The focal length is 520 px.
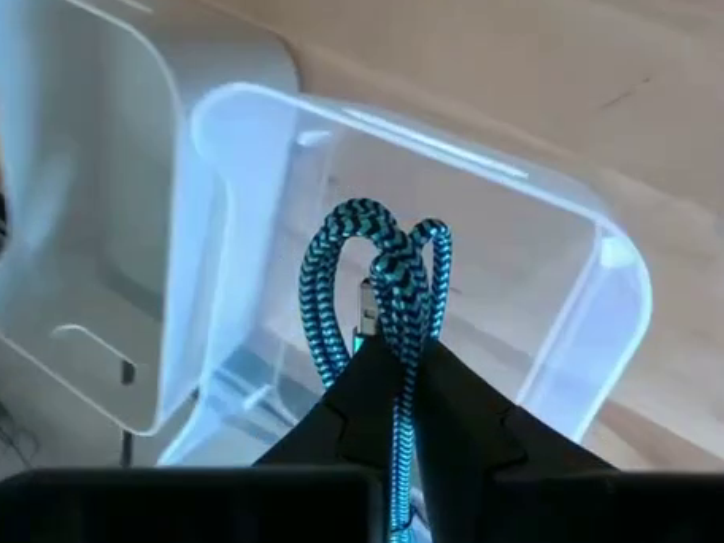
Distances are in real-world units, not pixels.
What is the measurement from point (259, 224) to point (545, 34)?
0.448ft

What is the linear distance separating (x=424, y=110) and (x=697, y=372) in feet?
0.48

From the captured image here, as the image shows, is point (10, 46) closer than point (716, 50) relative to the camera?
No

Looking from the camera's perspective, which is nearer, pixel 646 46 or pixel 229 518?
pixel 229 518

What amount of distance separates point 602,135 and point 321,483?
17.7 cm

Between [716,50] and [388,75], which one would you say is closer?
[716,50]

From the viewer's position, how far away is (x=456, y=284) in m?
0.22

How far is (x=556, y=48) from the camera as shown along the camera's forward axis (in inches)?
6.78

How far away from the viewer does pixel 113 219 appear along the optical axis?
313 millimetres

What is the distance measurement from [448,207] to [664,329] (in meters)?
0.10

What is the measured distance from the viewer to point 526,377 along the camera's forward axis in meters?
0.23

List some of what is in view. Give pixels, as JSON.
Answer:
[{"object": "clear plastic bin", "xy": [550, 221]}, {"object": "coiled teal-and-black braided USB cable", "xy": [377, 284]}]

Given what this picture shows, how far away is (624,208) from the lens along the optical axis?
0.599 ft

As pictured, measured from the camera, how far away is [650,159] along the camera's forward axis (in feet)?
0.57

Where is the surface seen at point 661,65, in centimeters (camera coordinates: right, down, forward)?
(9.4, -6.5, 16.1)

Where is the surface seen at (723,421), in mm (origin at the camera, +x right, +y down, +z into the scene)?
(140, 58, 197)

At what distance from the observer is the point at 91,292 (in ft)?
1.02

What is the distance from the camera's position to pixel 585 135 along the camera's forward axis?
0.588 feet
